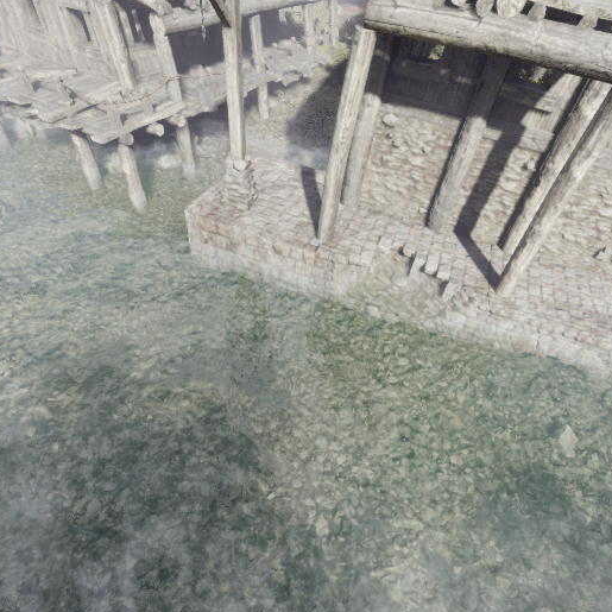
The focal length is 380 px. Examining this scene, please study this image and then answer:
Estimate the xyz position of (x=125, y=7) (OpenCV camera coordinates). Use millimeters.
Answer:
(-5520, -9185, 12927)

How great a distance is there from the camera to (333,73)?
18680 millimetres

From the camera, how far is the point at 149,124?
12.1 metres

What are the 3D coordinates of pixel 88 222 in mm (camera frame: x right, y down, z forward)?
(-6657, -2508, 12523)

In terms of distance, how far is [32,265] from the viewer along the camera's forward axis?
438 inches

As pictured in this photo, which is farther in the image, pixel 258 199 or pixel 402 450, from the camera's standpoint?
pixel 258 199

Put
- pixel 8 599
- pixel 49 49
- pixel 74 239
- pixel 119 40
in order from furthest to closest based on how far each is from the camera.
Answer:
pixel 49 49 → pixel 119 40 → pixel 74 239 → pixel 8 599

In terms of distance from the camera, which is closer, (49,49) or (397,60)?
(397,60)

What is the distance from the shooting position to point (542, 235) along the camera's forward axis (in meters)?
7.82

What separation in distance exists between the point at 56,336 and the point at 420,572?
915 centimetres

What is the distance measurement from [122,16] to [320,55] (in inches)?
351

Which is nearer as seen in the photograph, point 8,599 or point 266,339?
point 8,599

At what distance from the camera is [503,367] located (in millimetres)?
8881

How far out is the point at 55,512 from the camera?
6.49 metres

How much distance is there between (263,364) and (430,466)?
4.26 m

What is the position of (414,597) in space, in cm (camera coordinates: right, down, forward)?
(173, 464, 563)

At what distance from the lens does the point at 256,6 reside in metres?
14.4

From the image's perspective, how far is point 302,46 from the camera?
18.9 meters

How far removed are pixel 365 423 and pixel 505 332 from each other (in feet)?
13.9

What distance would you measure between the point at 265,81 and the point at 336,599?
1709 centimetres

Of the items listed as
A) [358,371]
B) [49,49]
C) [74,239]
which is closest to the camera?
[358,371]

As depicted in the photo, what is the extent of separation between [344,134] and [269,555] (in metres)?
8.07

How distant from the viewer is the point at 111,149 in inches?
586
